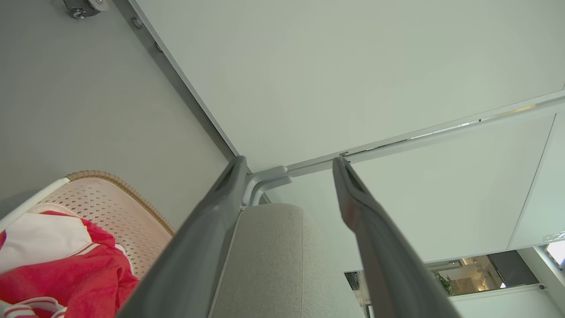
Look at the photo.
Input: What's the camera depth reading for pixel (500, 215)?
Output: 100.9 cm, roughly.
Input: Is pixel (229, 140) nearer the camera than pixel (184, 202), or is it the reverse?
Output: I'd say pixel (184, 202).
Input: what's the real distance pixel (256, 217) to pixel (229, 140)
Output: That's roughly 33.1 cm.
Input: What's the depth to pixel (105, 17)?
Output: 56.1 cm from the camera.
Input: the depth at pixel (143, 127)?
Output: I'd say 59.3 cm.
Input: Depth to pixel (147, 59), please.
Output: Somewhere near 66.9 cm.
